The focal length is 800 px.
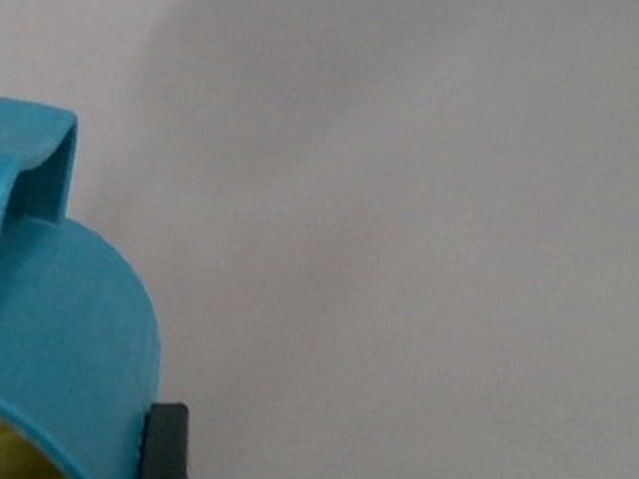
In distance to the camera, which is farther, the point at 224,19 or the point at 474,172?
the point at 474,172

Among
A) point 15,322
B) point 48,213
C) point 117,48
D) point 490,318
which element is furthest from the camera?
point 490,318

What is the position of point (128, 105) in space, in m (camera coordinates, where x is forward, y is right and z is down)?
(0.311, -0.077, -0.054)

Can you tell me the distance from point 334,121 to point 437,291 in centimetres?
8.6

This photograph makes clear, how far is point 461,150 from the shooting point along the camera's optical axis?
13.16 inches

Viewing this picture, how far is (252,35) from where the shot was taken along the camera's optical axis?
0.309 meters

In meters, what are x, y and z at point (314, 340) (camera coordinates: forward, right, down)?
(0.352, -0.003, 0.043)

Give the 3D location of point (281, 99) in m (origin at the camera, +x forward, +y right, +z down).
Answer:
(0.318, -0.015, -0.057)

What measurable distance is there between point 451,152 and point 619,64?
0.074 m

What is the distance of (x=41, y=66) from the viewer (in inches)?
11.88

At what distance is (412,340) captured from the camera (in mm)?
357

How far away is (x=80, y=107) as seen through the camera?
30.8 centimetres

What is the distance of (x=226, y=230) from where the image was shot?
332mm

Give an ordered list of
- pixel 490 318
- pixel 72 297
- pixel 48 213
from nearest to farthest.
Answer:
1. pixel 72 297
2. pixel 48 213
3. pixel 490 318

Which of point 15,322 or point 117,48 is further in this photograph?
point 117,48

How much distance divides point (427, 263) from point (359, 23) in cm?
10.5

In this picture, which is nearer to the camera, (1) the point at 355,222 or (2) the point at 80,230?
(2) the point at 80,230

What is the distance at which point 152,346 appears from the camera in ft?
0.599

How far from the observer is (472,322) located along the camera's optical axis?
358 millimetres

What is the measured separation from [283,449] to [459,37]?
19.3 cm

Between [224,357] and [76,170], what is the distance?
10.3cm

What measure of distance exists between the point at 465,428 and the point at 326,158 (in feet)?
0.453

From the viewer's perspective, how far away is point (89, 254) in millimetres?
177
